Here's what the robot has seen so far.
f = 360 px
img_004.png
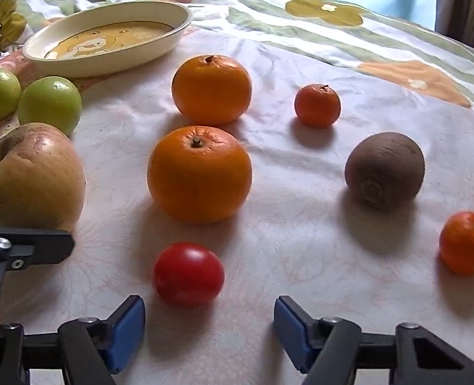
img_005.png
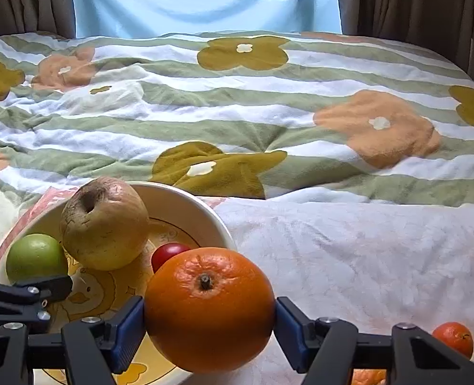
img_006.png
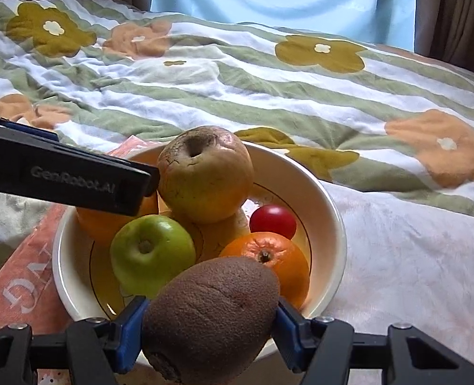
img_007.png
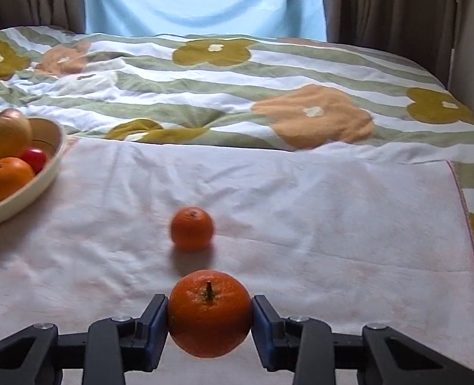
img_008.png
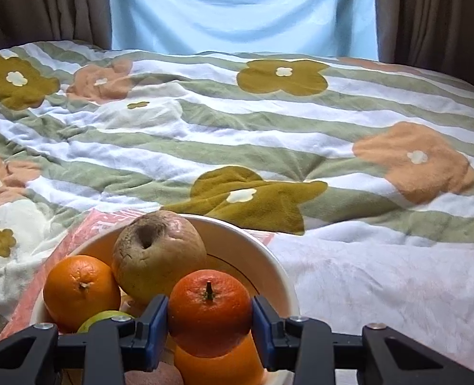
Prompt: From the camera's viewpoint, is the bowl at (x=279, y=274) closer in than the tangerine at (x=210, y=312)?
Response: no

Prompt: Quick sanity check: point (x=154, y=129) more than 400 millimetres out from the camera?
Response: yes

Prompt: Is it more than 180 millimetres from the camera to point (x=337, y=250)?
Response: yes

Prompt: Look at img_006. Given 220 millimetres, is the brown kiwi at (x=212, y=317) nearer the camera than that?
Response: yes

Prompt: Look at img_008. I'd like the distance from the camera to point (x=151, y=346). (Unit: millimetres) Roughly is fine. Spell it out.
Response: ninety-four millimetres

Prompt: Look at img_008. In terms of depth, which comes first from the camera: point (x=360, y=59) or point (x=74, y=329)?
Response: point (x=74, y=329)

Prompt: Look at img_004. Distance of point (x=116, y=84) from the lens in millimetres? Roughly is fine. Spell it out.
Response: three hundred eighteen millimetres

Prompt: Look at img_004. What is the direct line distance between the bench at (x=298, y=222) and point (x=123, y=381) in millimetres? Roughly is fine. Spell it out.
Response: one hundred twenty-nine millimetres

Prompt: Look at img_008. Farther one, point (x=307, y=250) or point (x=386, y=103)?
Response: point (x=386, y=103)

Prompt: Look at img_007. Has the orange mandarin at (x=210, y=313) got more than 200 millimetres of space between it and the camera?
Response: no

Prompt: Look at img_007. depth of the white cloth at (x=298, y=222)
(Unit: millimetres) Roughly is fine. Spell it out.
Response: three hundred seven millimetres

